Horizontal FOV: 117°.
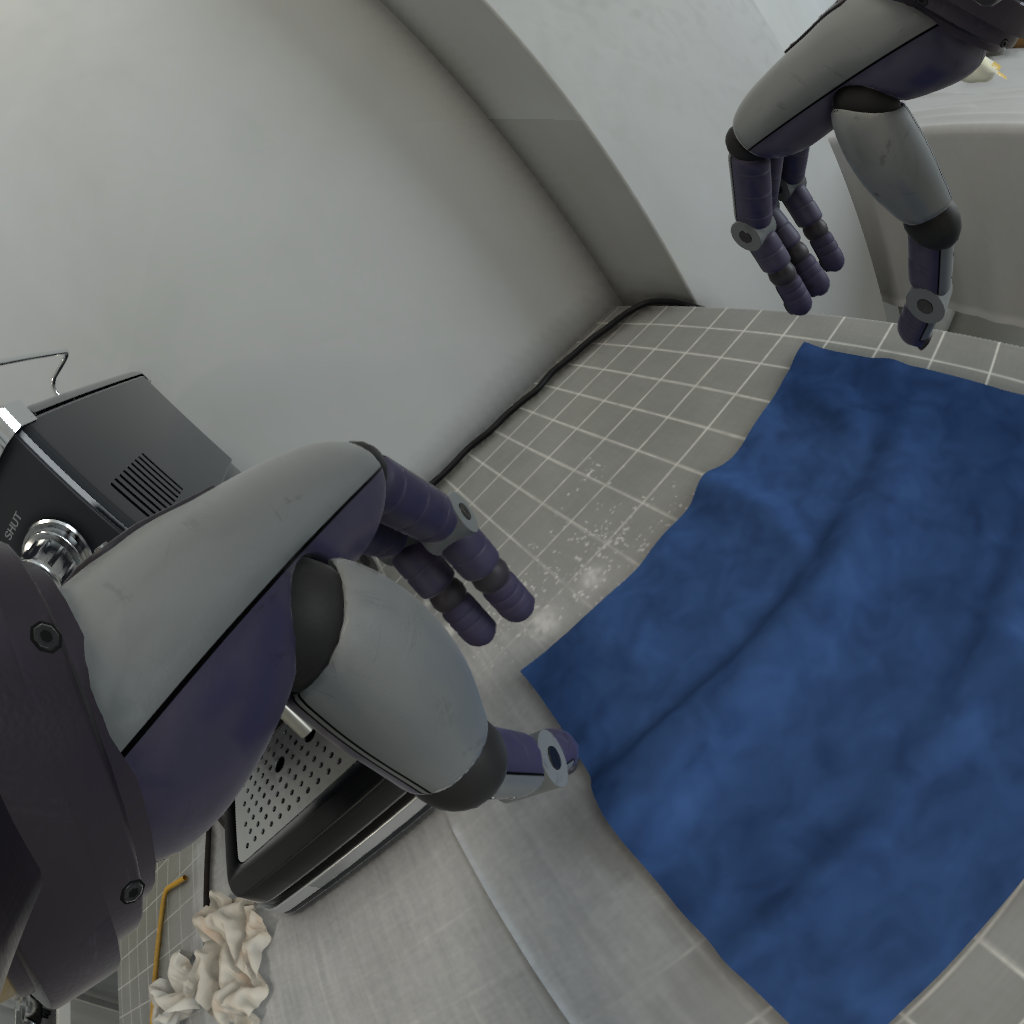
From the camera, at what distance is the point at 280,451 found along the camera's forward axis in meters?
0.447

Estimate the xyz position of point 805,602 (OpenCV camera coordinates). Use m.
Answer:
(0.126, 0.039, 0.188)

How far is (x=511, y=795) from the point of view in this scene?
11.5 centimetres

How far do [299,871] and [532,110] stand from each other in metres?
0.625

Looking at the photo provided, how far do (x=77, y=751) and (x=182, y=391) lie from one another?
0.461 meters

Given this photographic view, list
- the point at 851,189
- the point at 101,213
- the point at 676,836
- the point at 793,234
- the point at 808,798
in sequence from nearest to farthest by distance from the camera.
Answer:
1. the point at 808,798
2. the point at 676,836
3. the point at 793,234
4. the point at 101,213
5. the point at 851,189

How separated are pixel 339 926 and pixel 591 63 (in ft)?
2.255

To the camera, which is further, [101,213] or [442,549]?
[101,213]

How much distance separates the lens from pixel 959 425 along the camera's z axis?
0.186 meters

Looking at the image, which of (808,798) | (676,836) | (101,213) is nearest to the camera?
(808,798)

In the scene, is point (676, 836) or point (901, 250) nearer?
point (676, 836)

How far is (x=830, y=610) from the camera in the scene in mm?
180

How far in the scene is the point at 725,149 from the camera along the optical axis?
402 mm

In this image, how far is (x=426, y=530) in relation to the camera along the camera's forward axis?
6.36 inches

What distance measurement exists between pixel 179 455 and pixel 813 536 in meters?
0.364

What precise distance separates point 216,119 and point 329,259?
0.193m

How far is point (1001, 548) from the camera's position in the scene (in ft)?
0.463

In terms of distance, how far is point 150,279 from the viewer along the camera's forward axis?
1.105ft

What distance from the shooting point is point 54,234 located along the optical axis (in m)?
0.272

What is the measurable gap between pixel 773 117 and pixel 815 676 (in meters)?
0.219

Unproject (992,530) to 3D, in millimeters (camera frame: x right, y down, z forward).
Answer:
(211, 8, 148)

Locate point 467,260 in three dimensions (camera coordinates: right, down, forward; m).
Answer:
(-0.045, -0.254, 0.462)

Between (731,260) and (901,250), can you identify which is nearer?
(731,260)
